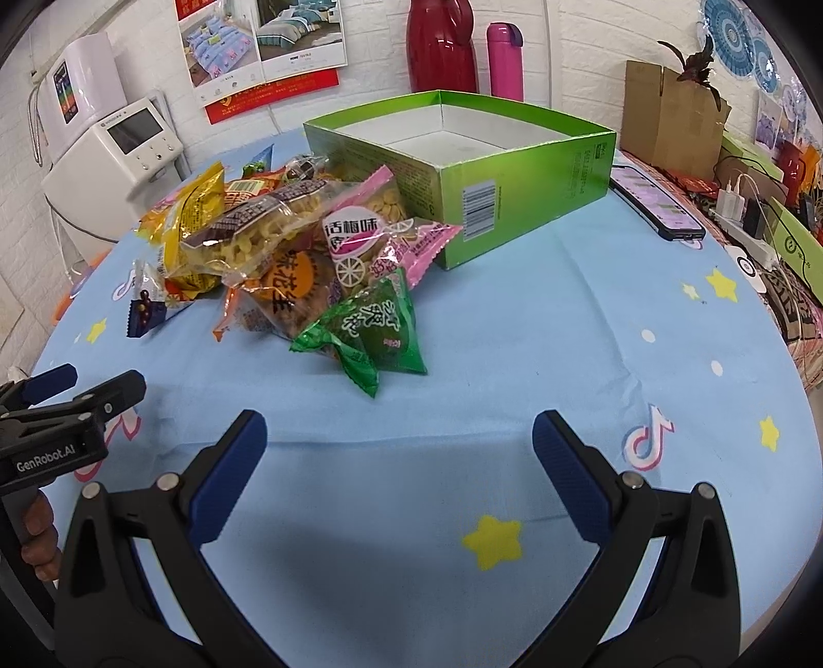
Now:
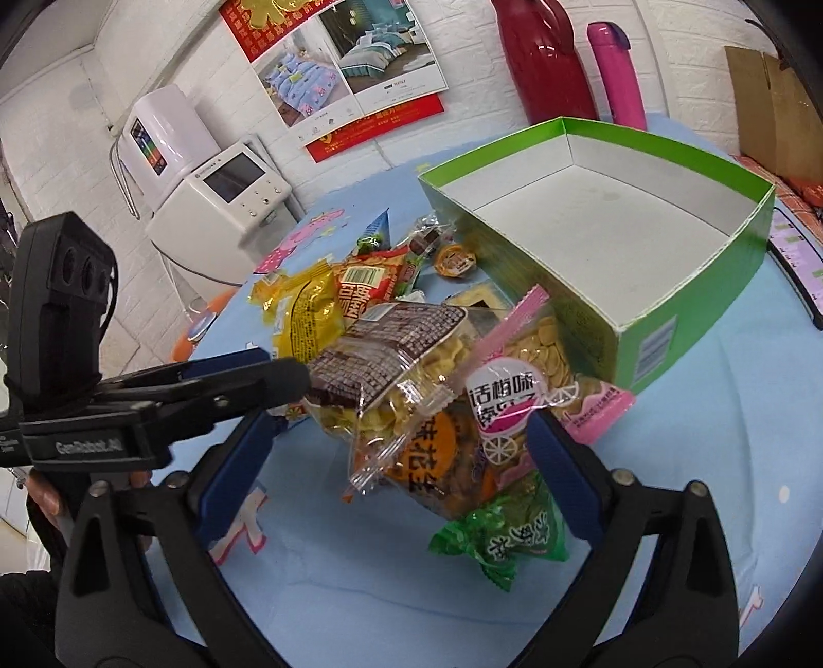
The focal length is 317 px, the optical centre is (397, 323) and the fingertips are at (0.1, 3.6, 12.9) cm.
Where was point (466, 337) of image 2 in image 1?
[325, 196]
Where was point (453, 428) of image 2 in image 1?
[311, 265]
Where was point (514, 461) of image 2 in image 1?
[363, 283]
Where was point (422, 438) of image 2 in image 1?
[284, 267]
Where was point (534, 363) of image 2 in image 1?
[378, 213]
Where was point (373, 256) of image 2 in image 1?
[255, 175]
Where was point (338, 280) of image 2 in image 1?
[224, 189]
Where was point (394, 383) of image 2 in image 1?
[266, 212]
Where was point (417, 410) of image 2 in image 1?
[283, 231]
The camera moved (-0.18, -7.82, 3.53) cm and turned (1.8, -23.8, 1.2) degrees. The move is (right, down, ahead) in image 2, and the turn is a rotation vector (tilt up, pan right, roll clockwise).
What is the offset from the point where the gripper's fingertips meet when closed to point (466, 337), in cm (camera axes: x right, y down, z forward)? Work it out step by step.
Same point in image 1: (325, 196)
Lens distortion: too large to triangulate
Depth ~ 14.6 cm
Right of the camera = (x - centre x) * depth / focal length = (466 - 397) * 14.6 / 317 = 3.2 cm
Down from the camera = (y - centre y) * depth / focal length = (337 - 323) * 14.6 / 317 = 0.6 cm
Offset = (right, down, depth) - fingertips = (3.2, 0.6, 14.6) - (0.1, 3.6, 12.9) = (3.1, -3.0, 1.7) cm
Between the fingers? no
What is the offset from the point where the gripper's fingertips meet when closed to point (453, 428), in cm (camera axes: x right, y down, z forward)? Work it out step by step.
Same point in image 1: (311, 265)
Lens distortion: small
Corrected for the turn = (311, 265) rotated by (-1.8, 23.8, -1.2) degrees = (444, 277)
Parallax in y = 277 - 428 = -151 px
Pixels from centre = 277 - 323 = -46 px
Depth = (focal length * move down - pixels from centre * move ahead) / parallax = (317 * (-7.82) - (-46) * 3.53) / (-151) = (-2478.94 - (-162.38)) / (-151) = -2316.56 / (-151) = 15.3 cm
Right of the camera ~ 2.9 cm
Down from the camera ~ 5.4 cm
Offset = (right, down, depth) - fingertips = (2.9, 5.4, 15.3) - (0.1, 3.6, 12.9) = (2.8, 1.8, 2.4) cm
Between the fingers? no
